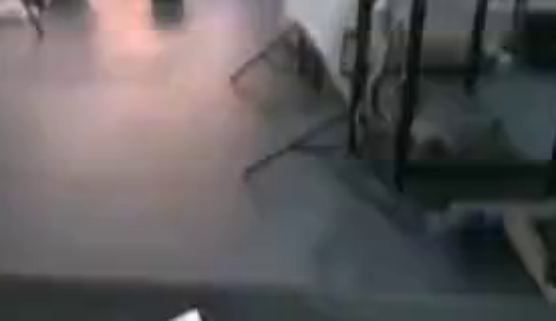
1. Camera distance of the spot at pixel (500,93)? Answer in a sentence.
Its depth is about 3.23 m.
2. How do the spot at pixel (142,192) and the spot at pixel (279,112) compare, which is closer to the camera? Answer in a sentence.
It looks like the spot at pixel (142,192) is nearer.
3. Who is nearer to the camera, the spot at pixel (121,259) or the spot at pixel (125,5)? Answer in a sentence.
I'd say the spot at pixel (121,259).
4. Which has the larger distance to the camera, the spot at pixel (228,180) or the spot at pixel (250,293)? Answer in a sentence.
It's the spot at pixel (228,180).
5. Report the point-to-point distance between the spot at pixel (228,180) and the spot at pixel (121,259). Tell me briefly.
Best guess: 0.58 m.
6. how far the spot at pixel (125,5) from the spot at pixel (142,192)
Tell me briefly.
Approximately 3.05 m.
